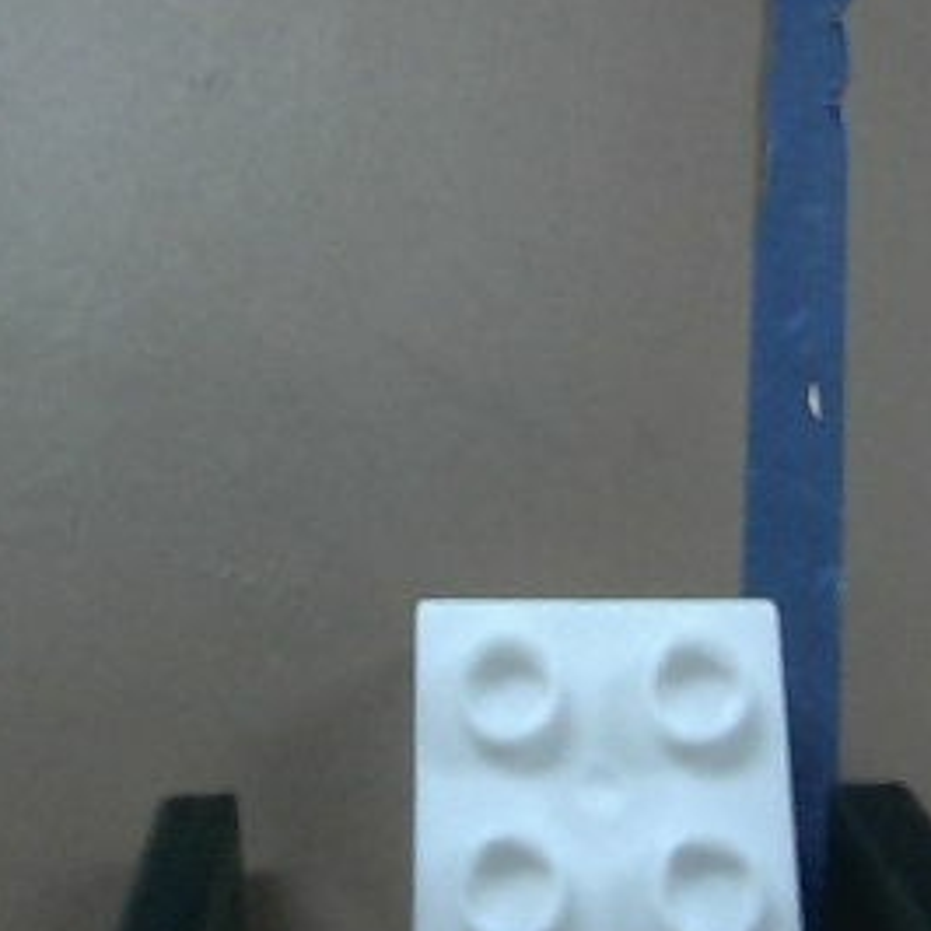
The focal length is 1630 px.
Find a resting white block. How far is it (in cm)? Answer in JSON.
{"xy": [607, 848], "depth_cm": 13.5}
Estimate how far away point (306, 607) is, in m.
0.16
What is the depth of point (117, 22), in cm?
18.8
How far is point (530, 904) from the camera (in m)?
0.13
